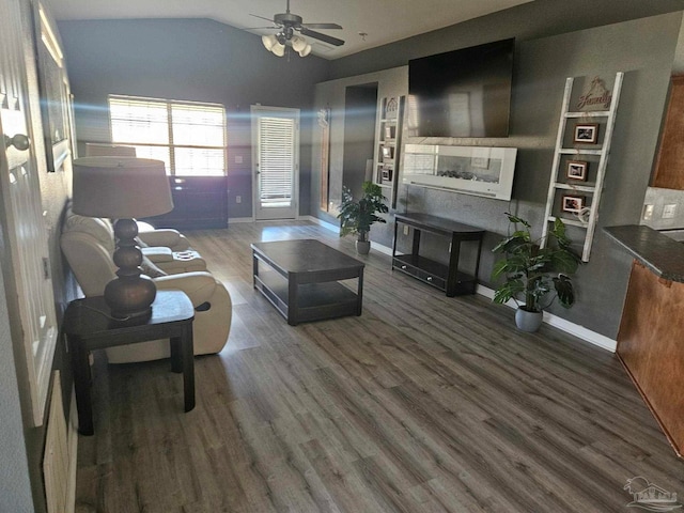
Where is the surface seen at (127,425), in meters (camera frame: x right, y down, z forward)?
(-1.12, 0.89, 2.34)

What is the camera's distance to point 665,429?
8.20 ft

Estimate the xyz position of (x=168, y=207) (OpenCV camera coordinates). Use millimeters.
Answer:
(-899, -252, 2309)

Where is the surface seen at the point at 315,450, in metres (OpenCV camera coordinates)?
(-0.13, 0.97, 2.23)

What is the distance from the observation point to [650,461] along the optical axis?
227cm

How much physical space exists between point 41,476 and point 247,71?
7.38 m

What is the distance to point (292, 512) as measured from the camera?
6.07 feet

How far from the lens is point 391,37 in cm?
591

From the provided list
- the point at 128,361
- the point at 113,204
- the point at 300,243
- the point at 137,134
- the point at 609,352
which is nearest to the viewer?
the point at 113,204

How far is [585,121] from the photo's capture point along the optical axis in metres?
3.51

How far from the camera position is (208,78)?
23.8ft

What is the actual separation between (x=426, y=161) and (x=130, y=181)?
3.73 m

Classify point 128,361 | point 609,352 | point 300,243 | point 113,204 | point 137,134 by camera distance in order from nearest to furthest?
point 113,204
point 128,361
point 609,352
point 300,243
point 137,134

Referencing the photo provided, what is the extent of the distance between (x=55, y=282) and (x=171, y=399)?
0.94 m

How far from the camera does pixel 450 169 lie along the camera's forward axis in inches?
191

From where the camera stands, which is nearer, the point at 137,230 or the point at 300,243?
the point at 137,230

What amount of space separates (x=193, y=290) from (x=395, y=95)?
3969mm

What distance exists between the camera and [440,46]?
5.20m

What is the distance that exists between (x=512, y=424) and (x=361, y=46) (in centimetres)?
581

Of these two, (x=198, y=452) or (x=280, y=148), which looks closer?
(x=198, y=452)

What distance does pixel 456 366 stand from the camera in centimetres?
316

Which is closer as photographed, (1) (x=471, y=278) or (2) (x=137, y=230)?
(2) (x=137, y=230)

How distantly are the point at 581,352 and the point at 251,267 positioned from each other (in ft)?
11.6
